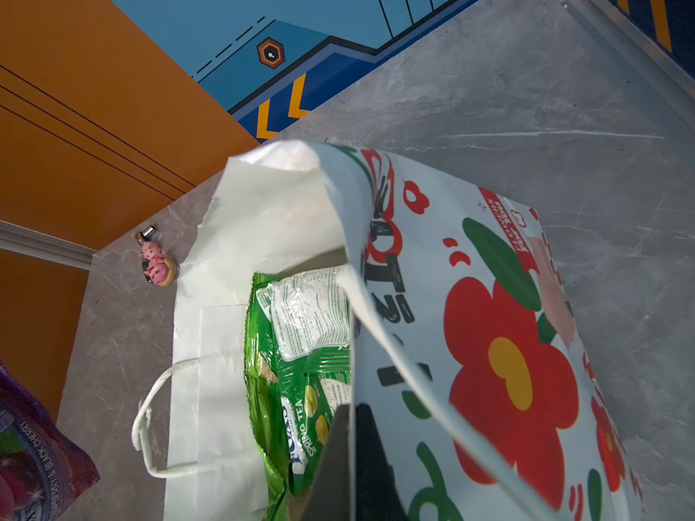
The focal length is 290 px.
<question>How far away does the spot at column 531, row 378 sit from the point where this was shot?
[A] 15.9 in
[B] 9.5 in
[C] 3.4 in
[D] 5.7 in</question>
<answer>[D] 5.7 in</answer>
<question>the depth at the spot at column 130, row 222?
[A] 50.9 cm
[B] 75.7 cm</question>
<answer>[B] 75.7 cm</answer>
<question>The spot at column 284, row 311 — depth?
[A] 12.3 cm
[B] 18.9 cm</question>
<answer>[B] 18.9 cm</answer>
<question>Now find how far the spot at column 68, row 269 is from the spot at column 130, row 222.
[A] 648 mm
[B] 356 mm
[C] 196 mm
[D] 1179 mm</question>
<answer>[C] 196 mm</answer>
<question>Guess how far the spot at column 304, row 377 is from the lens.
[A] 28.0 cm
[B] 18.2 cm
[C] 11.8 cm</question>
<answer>[B] 18.2 cm</answer>
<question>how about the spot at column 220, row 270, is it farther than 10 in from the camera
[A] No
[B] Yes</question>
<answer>[A] No</answer>
